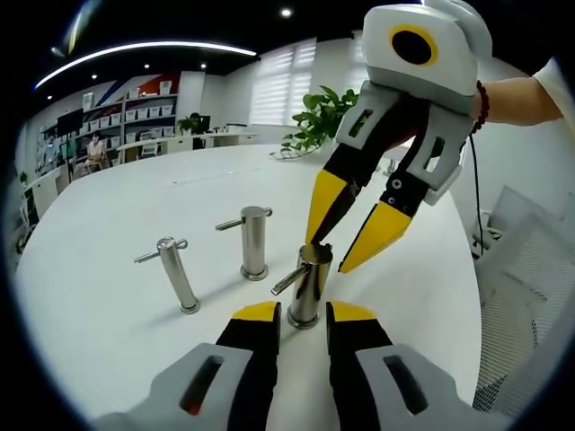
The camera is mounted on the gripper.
Prompt: What distance separates the spot at (326, 128) from the camera?
A: 1.111 m
B: 0.475 m
C: 0.726 m
D: 1.698 m
Response: C

Prompt: So how far away from us is the spot at (307, 347) in this picture?
A: 0.110 m
B: 0.201 m
Response: A

Prompt: Calculate the distance from the spot at (282, 78) to the spot at (307, 347).
A: 7.278 m
B: 4.130 m
Response: B

Prompt: Tell me whether the spot at (185, 263) is closer to the camera than the spot at (321, 276).
A: No
B: Yes
Response: A

Prompt: Give me the depth of the spot at (327, 208).
A: 0.111 m
B: 0.236 m
Response: A

Prompt: What depth does the camera see the spot at (216, 140) at?
A: 9.593 m
B: 5.800 m
C: 2.120 m
D: 3.506 m
Response: D

Prompt: Need depth of the spot at (282, 78) from the camera.
A: 5.343 m
B: 3.034 m
Response: B

